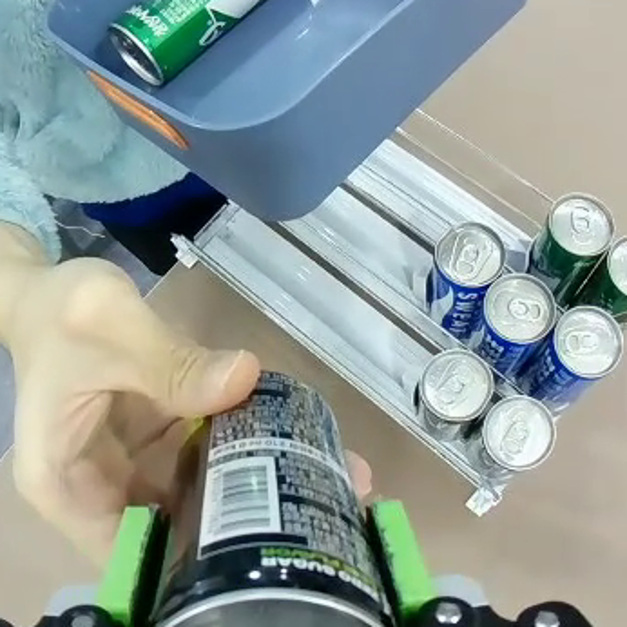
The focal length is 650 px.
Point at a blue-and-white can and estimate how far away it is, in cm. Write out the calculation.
Location: (468, 254)
Edges: (433, 264), (486, 288)
Size in the image = √((486 − 433)² + (288 − 264)²) = 58 px
Physical size ≈ 4.2 cm
Distance = focal length × physical size ÷ size in the image = 650 × 4.2 ÷ 58 = 47.1 cm
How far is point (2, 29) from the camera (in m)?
0.444
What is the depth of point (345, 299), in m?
0.601
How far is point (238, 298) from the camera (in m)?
0.624
